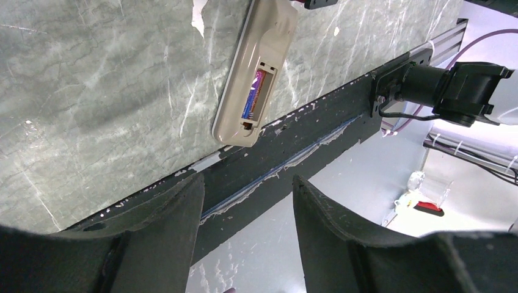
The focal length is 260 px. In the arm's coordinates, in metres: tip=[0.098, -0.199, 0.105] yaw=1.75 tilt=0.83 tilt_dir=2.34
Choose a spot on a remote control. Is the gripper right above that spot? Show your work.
Remote control: at (256, 67)
Spot straight below the gripper: (170, 129)
Error right in the image ≈ 0.069 m
Error up in the image ≈ 0.045 m
Image right, in the arm's axes = (cos(yaw), sin(yaw)) = (cos(1.75), sin(1.75)) = (-0.178, 0.984)
Image up, in the arm's axes = (-sin(yaw), cos(yaw)) = (-0.984, -0.178)
Move = error right · image right + error up · image up = 0.069 · (-0.178, 0.984) + 0.045 · (-0.984, -0.178) = (-0.057, 0.060) m
Target = tip + move = (0.098, -0.199) + (-0.057, 0.060) = (0.041, -0.139) m
Distance to move = √((-0.057)² + 0.060²) = 0.083 m
Lined up (within 0.02 m)? 0.083 ≥ 0.02, so no
